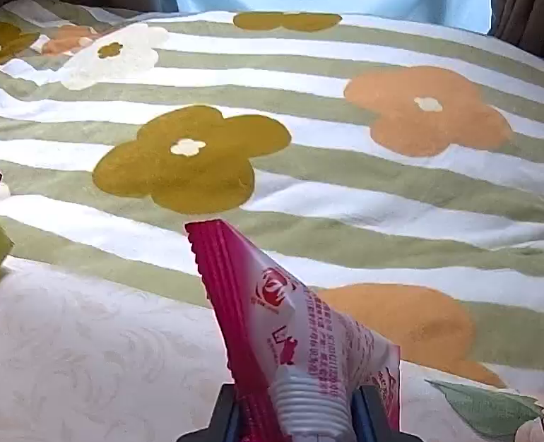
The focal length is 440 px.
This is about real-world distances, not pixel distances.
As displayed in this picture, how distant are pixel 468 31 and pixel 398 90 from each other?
35.4cm

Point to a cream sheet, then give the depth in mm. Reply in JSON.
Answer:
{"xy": [84, 373], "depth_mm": 221}

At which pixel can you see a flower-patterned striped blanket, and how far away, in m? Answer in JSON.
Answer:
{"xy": [367, 147], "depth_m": 0.622}

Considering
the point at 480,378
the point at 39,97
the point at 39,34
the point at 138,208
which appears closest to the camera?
the point at 480,378

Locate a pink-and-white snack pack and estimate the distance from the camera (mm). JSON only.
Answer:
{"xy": [303, 344], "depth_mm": 105}

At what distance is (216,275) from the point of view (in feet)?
0.337

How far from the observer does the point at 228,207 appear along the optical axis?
568 mm

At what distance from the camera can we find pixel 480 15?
3.434 ft

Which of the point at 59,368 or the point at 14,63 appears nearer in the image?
the point at 59,368

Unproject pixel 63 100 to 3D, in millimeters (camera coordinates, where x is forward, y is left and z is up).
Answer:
(834, 444, 272)

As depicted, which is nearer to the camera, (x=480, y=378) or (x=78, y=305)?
(x=78, y=305)

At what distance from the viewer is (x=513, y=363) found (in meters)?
0.319

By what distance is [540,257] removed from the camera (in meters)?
0.450

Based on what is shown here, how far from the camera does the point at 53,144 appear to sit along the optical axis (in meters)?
0.719

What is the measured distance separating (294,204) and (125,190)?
24.3 centimetres

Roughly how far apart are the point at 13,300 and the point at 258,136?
0.462 m

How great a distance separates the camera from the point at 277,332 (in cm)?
10.4

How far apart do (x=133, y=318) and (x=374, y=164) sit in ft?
1.436

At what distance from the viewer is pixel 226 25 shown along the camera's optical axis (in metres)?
0.957

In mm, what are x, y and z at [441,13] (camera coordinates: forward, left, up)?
(1097, -477, 627)
